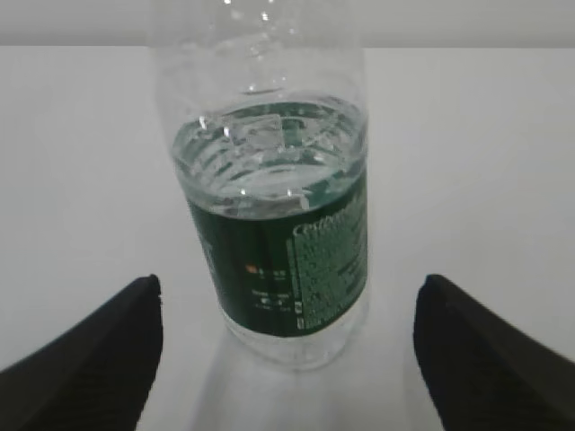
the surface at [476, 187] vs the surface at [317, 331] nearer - The surface at [317, 331]
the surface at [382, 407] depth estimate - 16.0 cm
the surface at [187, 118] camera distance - 32.0 cm
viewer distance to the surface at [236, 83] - 35.1 cm
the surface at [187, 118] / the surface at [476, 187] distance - 20.0 cm
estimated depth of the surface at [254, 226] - 11.8 cm
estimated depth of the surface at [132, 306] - 9.9 cm
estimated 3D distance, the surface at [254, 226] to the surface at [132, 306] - 3.6 cm
